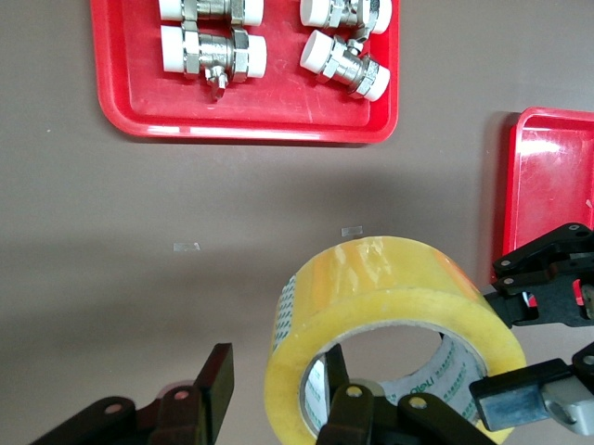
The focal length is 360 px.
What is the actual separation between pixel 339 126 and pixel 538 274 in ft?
0.935

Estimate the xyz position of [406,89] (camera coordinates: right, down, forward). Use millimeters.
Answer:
(145, -188, 489)

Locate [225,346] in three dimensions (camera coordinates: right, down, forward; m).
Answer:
(-0.033, 0.053, 0.159)

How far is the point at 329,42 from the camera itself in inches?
15.56

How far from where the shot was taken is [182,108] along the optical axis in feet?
1.275

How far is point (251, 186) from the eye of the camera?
1.403 ft

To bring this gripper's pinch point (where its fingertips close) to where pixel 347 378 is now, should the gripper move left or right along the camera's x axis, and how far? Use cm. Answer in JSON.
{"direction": "right", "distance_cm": 2.7}

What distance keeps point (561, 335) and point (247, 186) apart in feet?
2.190

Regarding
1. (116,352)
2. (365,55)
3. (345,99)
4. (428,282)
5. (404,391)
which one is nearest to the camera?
(428,282)

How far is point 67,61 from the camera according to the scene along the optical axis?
1.136 feet

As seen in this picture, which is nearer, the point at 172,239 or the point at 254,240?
the point at 172,239

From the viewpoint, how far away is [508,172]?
1.854 ft

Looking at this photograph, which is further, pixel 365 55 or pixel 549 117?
pixel 549 117

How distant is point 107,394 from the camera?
396 mm

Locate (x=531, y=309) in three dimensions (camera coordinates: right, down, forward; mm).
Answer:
(160, 57, 247)

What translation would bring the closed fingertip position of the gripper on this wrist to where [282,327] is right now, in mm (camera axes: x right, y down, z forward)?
(2, -14, 7)

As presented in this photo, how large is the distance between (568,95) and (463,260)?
0.344 m

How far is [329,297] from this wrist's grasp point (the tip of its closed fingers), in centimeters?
3.9

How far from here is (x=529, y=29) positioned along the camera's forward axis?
558mm

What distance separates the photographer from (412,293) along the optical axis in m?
0.154

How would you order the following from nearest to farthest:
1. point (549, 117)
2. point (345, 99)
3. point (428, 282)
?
1. point (428, 282)
2. point (345, 99)
3. point (549, 117)

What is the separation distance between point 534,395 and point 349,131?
33.7 centimetres

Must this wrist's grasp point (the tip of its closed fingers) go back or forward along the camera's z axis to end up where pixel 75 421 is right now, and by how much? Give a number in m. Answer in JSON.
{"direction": "back", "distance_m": 0.062}

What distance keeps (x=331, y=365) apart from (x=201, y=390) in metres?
0.048

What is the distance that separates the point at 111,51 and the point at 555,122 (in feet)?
2.133

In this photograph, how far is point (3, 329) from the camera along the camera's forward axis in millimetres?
353

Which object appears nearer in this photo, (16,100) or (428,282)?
(428,282)
